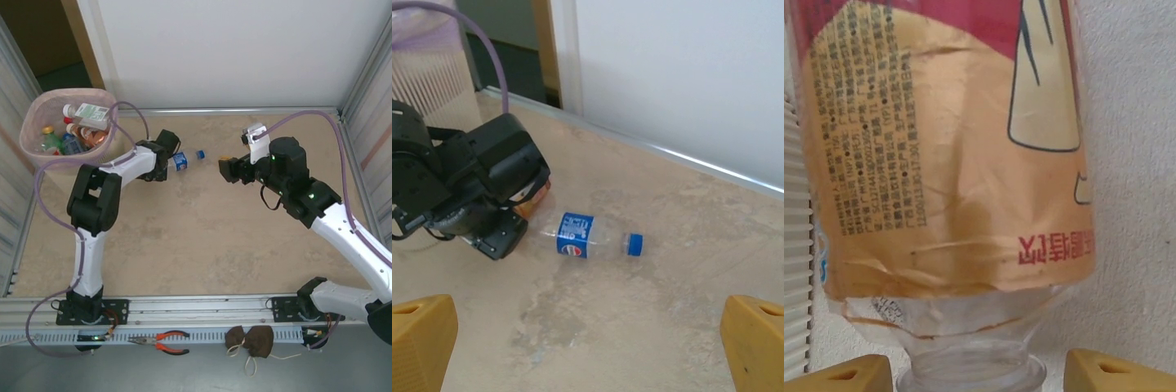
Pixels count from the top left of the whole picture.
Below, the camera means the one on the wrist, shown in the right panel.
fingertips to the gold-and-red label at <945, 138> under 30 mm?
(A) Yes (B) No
(B)
